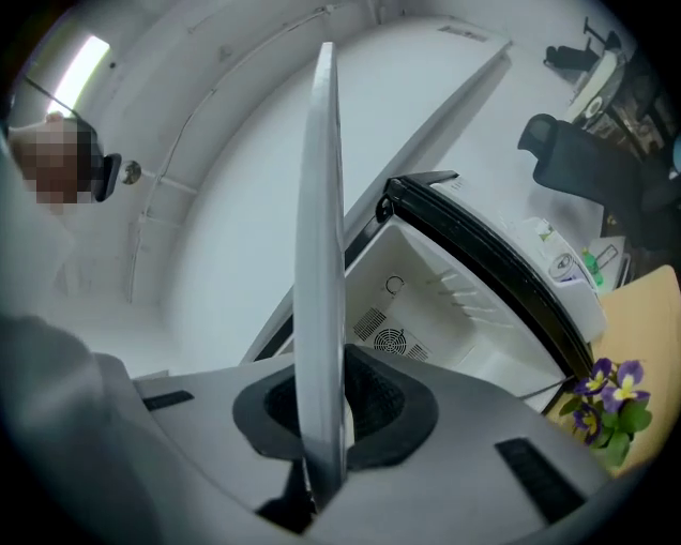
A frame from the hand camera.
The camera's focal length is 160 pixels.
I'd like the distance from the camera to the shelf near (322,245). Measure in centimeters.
Roughly 6.8 centimeters from the viewpoint.
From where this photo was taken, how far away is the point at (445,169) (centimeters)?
Approximately 65.3 centimeters.
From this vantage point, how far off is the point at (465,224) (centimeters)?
I'd say 14.9 centimeters.
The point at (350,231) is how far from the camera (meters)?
The camera is 0.804 meters from the point at (350,231).
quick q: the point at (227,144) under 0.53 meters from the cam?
Nope.
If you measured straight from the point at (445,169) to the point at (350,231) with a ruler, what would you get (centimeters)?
Somewhere around 59.9 centimeters.
